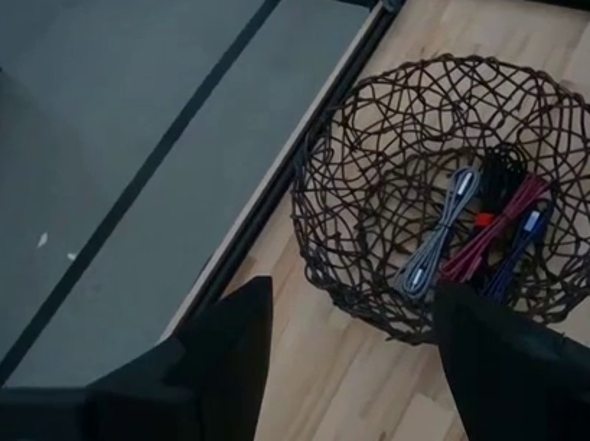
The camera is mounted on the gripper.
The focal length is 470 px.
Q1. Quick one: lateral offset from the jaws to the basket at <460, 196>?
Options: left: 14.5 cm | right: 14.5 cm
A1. right: 14.5 cm

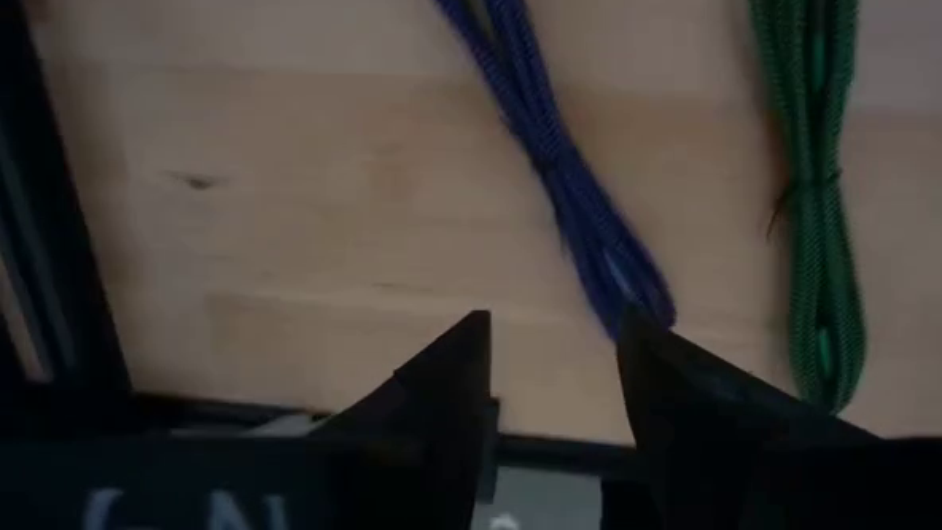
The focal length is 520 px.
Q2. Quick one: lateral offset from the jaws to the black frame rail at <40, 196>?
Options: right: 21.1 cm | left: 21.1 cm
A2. left: 21.1 cm

